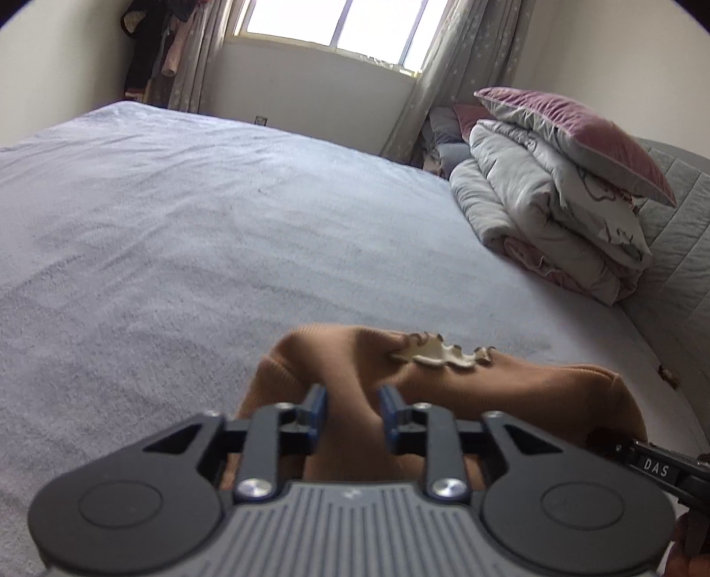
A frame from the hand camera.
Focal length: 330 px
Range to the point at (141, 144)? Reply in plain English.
Somewhere near 65.2 centimeters.
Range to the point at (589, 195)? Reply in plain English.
Somewhere near 55.9 centimeters.
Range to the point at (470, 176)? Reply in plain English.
Somewhere near 94.8 centimeters.
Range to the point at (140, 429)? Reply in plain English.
Somewhere near 18.4 centimeters.
